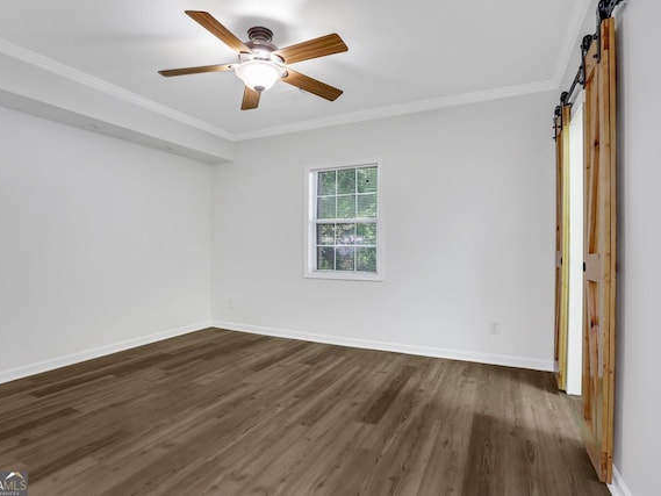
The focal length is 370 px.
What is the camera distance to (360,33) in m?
2.65

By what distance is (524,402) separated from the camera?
2.78 m

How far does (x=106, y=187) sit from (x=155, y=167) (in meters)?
0.70

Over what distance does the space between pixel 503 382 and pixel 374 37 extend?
2.99m

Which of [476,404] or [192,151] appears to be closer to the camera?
[476,404]

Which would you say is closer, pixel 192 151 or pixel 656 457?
pixel 656 457

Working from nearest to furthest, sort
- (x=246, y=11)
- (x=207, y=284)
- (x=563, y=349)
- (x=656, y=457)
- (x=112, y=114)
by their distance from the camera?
(x=656, y=457) < (x=246, y=11) < (x=563, y=349) < (x=112, y=114) < (x=207, y=284)

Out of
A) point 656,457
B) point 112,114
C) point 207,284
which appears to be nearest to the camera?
point 656,457

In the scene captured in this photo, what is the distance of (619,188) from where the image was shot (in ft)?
5.58

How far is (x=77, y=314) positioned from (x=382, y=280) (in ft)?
10.5

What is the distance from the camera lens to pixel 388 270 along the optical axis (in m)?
4.12

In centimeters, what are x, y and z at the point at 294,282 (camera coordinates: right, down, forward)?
(-46, 45, 469)

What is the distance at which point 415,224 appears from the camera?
399 centimetres

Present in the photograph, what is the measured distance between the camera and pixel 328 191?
15.3 ft

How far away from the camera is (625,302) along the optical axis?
5.40 feet

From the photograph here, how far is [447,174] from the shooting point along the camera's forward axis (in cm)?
385

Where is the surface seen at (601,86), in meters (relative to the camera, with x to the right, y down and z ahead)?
(1.29, -0.77, 1.76)

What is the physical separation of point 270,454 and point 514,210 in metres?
3.02

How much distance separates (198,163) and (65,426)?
3.63 m

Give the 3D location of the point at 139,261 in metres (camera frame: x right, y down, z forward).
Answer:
(-2.27, 0.17, 4.33)

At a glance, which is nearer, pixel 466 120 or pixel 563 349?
pixel 563 349

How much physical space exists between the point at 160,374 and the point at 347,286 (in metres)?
2.16

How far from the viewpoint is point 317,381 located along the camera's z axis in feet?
10.5
